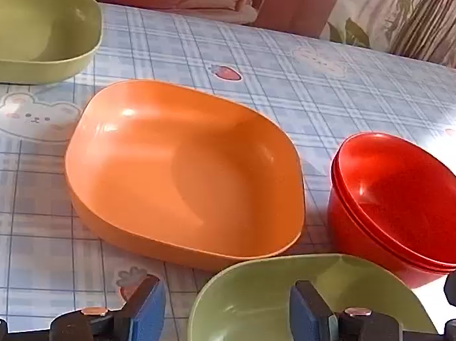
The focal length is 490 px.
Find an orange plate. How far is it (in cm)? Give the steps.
Location: (184, 176)
Endpoints: (68, 147), (304, 205)
Size in the image = √((304 − 68)² + (205 − 147)²) = 243 px
Real size ≈ 14.8 cm
Distance = focal length × real size / size in the image = 490 × 14.8 / 243 = 29.8 cm
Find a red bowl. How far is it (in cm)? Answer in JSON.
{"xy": [413, 205], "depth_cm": 34.5}
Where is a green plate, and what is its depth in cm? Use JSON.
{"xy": [2, 32], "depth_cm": 38.9}
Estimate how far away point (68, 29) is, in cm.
41.3
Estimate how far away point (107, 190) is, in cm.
29.4
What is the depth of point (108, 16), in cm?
47.4
